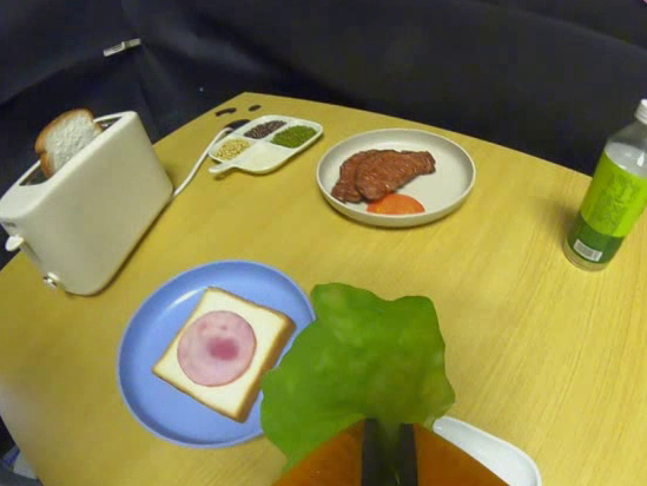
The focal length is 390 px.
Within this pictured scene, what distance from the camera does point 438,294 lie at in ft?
1.17

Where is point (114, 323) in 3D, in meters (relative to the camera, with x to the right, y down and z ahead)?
(-0.242, 0.096, 0.386)

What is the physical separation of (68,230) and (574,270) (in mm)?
564

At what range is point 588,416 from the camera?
229 mm

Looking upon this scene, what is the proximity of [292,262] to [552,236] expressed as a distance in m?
0.30

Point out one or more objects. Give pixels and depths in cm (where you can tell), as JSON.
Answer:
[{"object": "lettuce leaf", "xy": [356, 369]}, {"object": "condiment dish", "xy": [265, 143], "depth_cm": 60.0}, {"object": "blue plate", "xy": [157, 396], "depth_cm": 30.3}, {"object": "white tray", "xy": [499, 458], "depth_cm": 21.5}, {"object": "tabletop", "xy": [573, 356], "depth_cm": 27.5}, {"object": "toaster", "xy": [86, 204], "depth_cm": 39.0}]

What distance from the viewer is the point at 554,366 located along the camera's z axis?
273 mm

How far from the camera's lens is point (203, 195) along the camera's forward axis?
1.793 feet

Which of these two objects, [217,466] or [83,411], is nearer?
[217,466]

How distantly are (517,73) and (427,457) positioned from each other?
1.932ft

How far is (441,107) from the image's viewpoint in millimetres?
614

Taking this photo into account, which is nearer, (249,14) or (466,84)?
(466,84)

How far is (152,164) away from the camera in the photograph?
49.4 cm

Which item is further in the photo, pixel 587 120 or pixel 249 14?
pixel 249 14

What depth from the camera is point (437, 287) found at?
0.36 metres

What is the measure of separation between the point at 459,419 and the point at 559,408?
0.285ft

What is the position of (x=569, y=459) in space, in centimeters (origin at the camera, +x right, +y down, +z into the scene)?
(18.2, 19.0, 20.6)

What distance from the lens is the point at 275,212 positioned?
0.49m
